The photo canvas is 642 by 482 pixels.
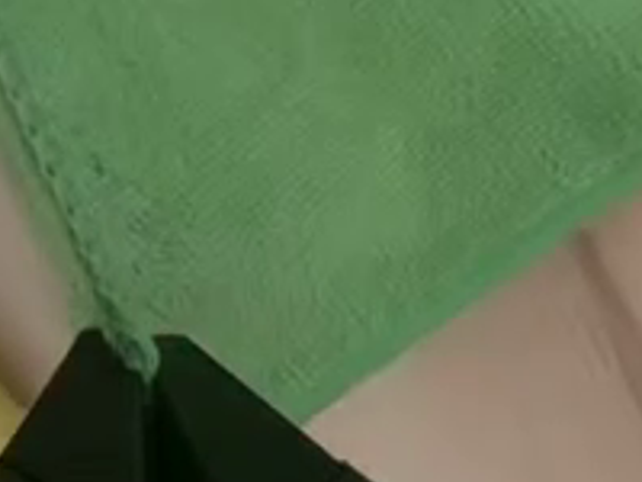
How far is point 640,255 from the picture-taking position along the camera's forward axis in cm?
20.0

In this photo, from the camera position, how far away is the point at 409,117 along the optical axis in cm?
19.1

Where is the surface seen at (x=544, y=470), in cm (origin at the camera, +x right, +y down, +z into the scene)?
(3.8, 4.1, 20.7)

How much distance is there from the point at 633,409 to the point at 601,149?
47mm

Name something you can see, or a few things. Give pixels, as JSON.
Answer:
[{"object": "stitched hem", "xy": [85, 268]}]

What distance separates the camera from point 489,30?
0.188m

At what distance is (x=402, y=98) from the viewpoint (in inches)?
7.47

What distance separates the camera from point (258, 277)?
0.194 metres

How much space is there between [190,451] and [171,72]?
11.4 cm

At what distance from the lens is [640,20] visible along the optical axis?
19.0 cm

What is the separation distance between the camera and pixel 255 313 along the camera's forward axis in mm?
195

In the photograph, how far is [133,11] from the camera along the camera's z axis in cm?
18.3

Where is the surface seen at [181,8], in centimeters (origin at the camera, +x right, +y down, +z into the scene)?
(-2.5, -4.1, 18.3)

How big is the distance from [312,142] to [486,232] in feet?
0.112

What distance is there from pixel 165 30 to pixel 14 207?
46 millimetres
